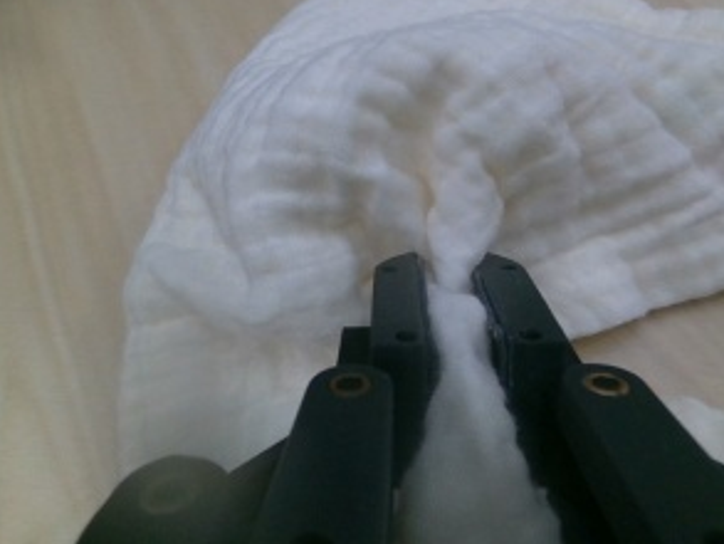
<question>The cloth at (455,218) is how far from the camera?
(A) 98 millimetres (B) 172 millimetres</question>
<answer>(A)</answer>
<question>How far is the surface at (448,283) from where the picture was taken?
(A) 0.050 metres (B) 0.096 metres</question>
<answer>(B)</answer>
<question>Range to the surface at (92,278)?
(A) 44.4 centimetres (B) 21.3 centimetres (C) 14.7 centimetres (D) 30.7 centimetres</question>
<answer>(C)</answer>
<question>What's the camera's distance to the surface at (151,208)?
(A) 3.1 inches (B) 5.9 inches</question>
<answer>(B)</answer>
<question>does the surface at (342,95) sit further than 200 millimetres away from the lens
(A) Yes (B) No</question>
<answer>(B)</answer>
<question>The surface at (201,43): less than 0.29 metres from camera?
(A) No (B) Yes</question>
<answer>(B)</answer>
